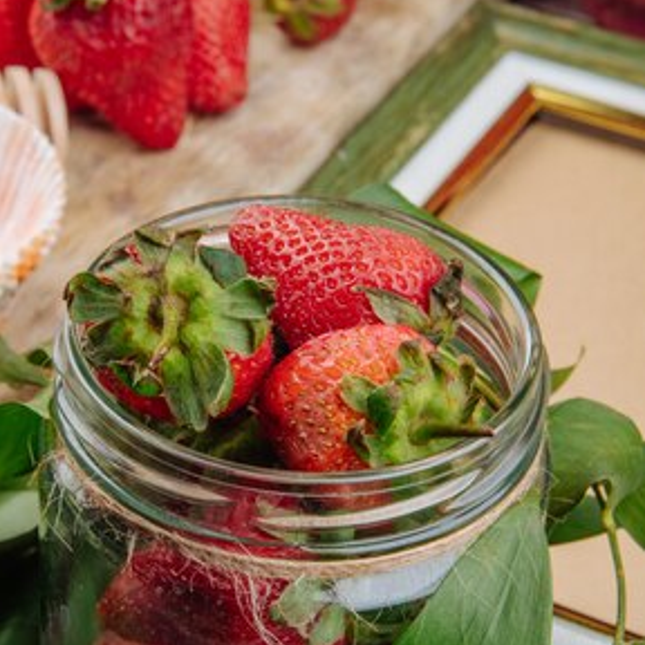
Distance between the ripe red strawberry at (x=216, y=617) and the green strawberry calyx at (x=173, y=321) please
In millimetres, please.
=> 52
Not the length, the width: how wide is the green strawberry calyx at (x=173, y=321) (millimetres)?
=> 31
